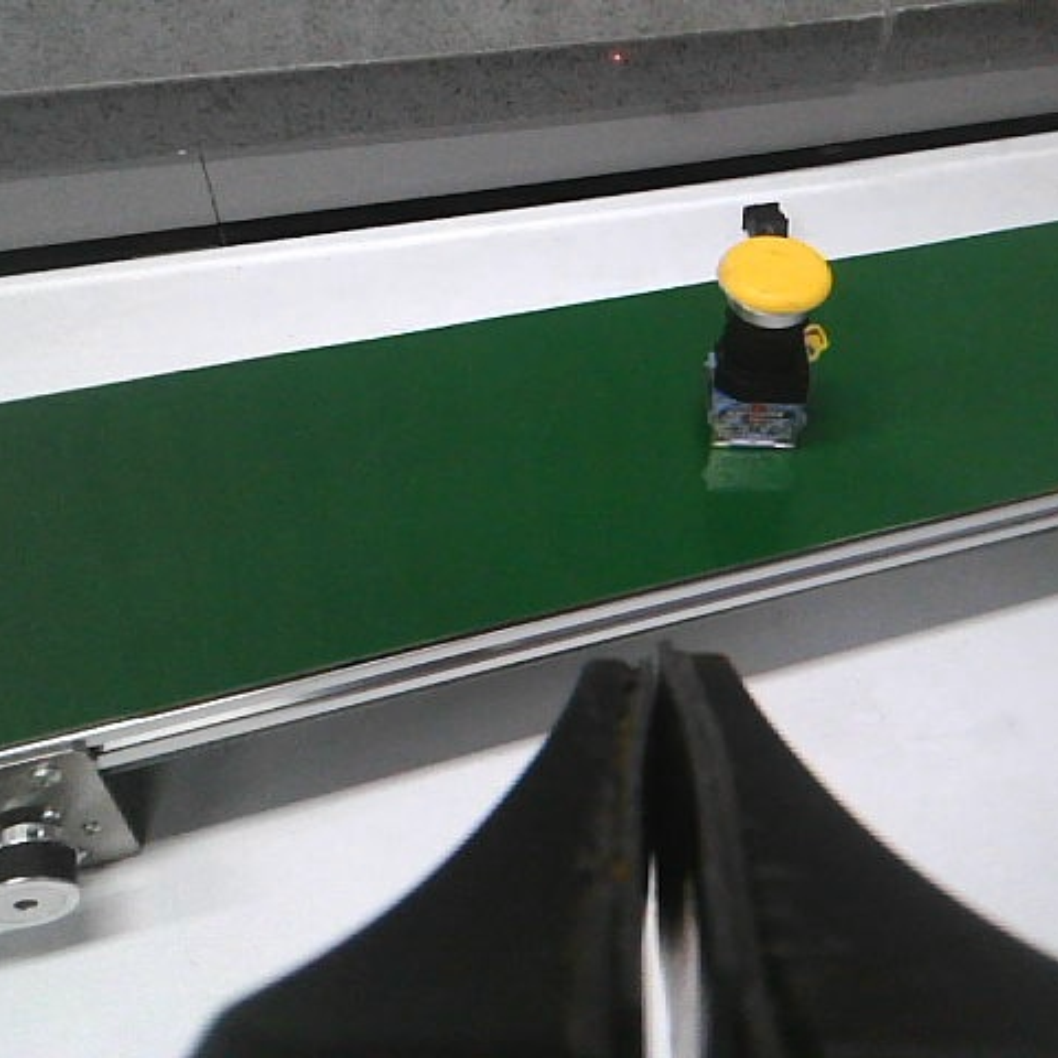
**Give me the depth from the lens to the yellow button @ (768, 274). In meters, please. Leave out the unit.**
0.359

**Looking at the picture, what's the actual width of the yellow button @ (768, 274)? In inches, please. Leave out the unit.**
1.4

